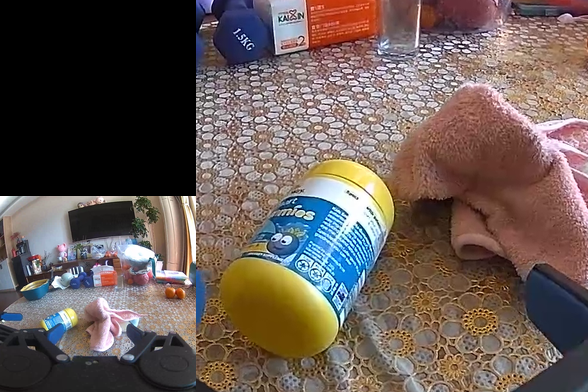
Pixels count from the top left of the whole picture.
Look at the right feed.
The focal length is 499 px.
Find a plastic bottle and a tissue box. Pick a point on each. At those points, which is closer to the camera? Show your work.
Plastic bottle: pixel (311, 251), depth ~ 22.7 cm
Tissue box: pixel (325, 7), depth ~ 56.4 cm
Comparison: 22.7 < 56.4
Closer to the camera: plastic bottle
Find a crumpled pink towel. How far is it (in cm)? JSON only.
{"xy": [499, 183], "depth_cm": 29.4}
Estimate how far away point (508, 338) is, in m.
0.252
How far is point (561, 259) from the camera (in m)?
0.262
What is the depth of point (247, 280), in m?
0.217
